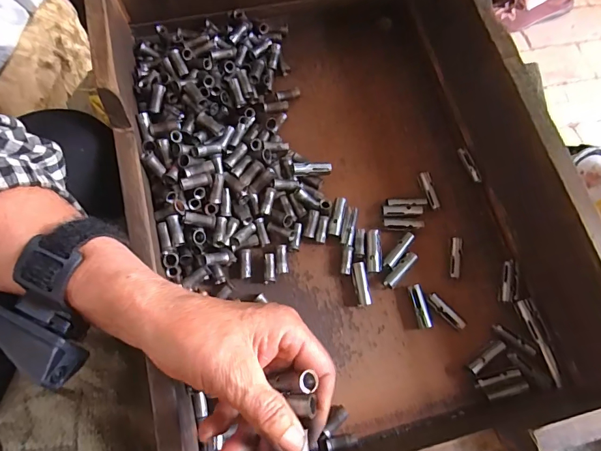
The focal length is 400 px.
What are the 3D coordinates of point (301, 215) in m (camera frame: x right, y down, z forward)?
(0.001, -0.009, 0.363)

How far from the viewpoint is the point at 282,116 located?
1.295ft

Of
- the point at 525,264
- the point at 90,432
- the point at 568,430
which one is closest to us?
the point at 568,430

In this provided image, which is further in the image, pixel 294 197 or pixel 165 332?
pixel 294 197

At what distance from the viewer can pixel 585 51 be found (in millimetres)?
1043

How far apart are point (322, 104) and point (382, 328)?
229 millimetres

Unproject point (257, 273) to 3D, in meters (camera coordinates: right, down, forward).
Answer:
(-0.038, 0.042, 0.356)

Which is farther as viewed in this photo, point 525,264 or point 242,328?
point 525,264

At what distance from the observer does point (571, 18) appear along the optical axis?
3.515ft

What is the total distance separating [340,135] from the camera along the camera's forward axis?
0.405 meters

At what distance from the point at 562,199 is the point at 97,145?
0.406 m

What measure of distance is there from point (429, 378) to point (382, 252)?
11.2cm

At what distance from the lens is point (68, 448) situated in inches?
11.51

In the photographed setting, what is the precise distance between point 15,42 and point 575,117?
1.130 metres

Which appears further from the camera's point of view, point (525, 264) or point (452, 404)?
point (525, 264)

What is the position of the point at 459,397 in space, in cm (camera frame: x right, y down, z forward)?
(13.0, 14.0, 32.9)

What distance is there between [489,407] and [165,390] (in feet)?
0.822

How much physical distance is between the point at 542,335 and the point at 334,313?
17.6 centimetres

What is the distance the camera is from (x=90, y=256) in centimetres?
24.4

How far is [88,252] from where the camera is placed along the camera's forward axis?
0.806ft

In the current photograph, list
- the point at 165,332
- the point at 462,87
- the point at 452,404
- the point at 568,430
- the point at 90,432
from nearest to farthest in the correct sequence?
the point at 165,332 → the point at 568,430 → the point at 90,432 → the point at 452,404 → the point at 462,87

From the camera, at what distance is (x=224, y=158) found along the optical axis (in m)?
0.357

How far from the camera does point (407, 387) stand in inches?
13.05
